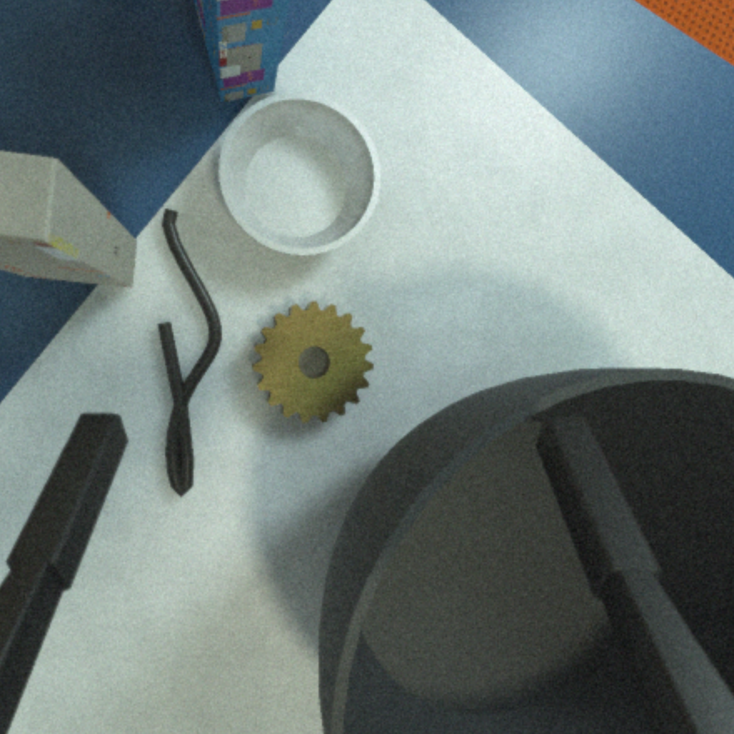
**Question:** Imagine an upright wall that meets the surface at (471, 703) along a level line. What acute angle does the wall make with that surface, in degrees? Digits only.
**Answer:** 90

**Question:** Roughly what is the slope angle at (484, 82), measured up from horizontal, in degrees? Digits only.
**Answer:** 0

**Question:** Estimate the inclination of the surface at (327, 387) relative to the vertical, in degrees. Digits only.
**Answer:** 90

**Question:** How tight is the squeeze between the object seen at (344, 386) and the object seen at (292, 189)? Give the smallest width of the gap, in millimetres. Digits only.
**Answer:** 19

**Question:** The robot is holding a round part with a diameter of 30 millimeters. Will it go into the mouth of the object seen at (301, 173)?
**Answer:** Yes.

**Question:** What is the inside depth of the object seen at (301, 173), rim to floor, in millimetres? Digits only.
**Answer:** 19

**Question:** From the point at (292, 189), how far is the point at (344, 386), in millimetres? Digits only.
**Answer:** 90

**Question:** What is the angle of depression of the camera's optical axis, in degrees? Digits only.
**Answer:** 76

